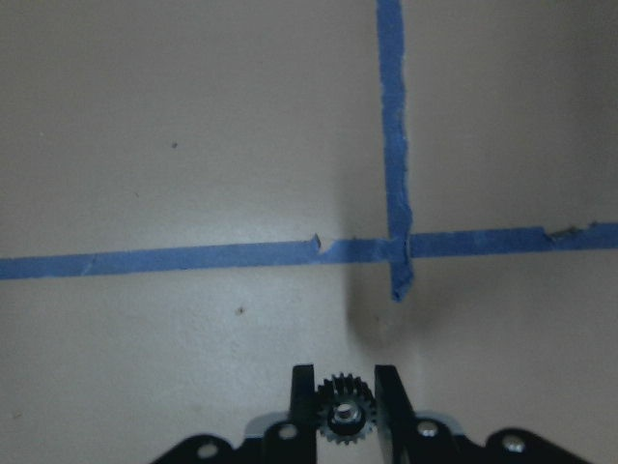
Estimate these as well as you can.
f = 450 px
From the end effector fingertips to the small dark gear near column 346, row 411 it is 1.0 cm.
